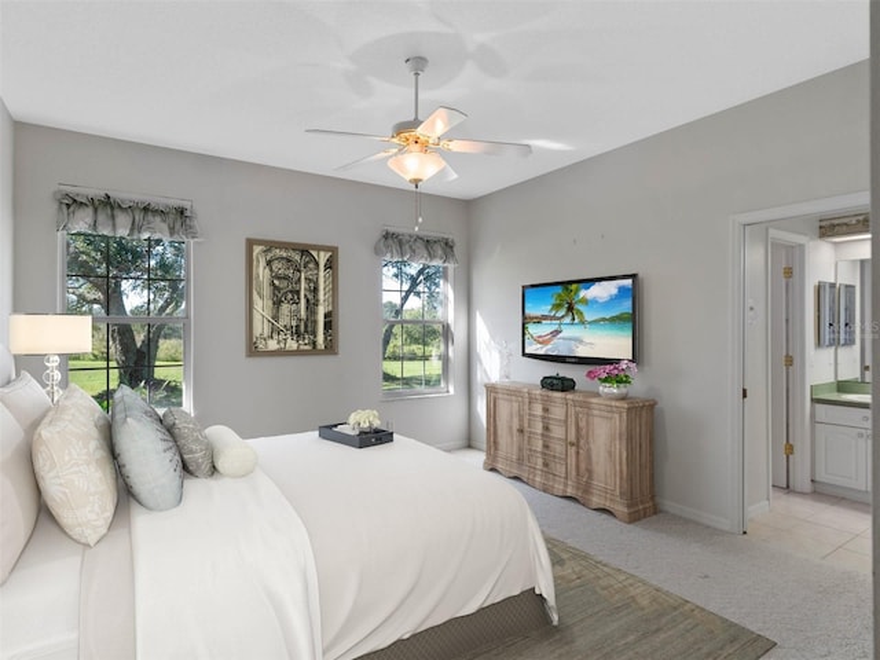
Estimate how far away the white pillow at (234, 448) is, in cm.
225.2
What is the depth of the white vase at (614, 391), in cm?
389.6
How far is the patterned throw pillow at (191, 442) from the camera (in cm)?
225.4
